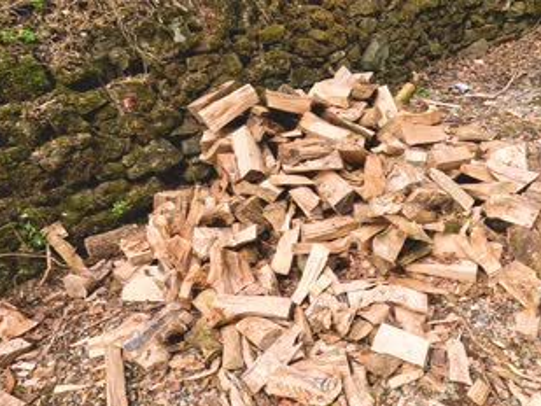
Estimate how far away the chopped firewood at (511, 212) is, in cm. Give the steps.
Edge pixels: (485, 201), (538, 215)
True size ≈ 33.1 cm
Apparent size = √((538 − 485)² + (215 − 201)²) = 55 px
Focal length ≈ 500 px
Distance = focal length × true size ÷ apparent size = 500 × 33.1 ÷ 55 = 300.9 cm
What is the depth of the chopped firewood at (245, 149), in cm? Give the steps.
Edge pixels: (242, 126), (253, 178)
True size ≈ 35.7 cm
Apparent size = √((253 − 242)² + (178 − 126)²) = 53 px
Distance = focal length × true size ÷ apparent size = 500 × 35.7 ÷ 53 = 336.8 cm
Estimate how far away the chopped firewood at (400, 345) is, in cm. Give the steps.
Edge pixels: (374, 335), (428, 353)
True size ≈ 29.0 cm
Apparent size = √((428 − 374)² + (353 − 335)²) = 57 px
Distance = focal length × true size ÷ apparent size = 500 × 29.0 ÷ 57 = 254.4 cm
